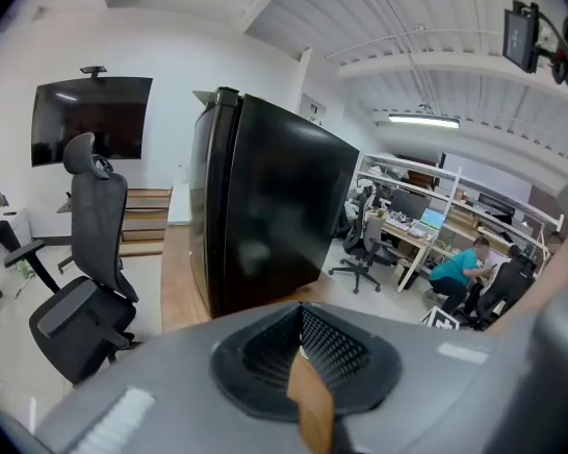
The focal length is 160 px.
Determine whether the spot at pixel x=287, y=95 or the tall black cabinet near x=260, y=212 is closer to the camera.
A. the tall black cabinet near x=260, y=212
B. the spot at pixel x=287, y=95
A
Determine whether the spot at pixel x=346, y=242 or the spot at pixel x=350, y=136 is closer to the camera.
A. the spot at pixel x=350, y=136
B. the spot at pixel x=346, y=242
B
Determine whether the spot at pixel x=416, y=220 or the spot at pixel x=166, y=160 is closer to the camera.
A. the spot at pixel x=416, y=220
B. the spot at pixel x=166, y=160
B
Determine whether the spot at pixel x=147, y=256 or the spot at pixel x=186, y=224 is closer to the camera.
A. the spot at pixel x=186, y=224
B. the spot at pixel x=147, y=256
A
Not the pixel distance, the real one: how far is the tall black cabinet near x=260, y=212 from the spot at pixel x=416, y=220?
A. 4.7 feet
B. 8.8 feet
B
dist the spot at pixel x=186, y=224 to the spot at pixel x=287, y=95?
A. 19.4 feet
B. 11.5 feet
C. 6.8 feet
C
What's the distance between the spot at pixel x=166, y=160 and the spot at pixel x=147, y=256?
A. 5.2 feet
B. 8.0 feet
C. 12.2 feet
D. 3.4 feet
D
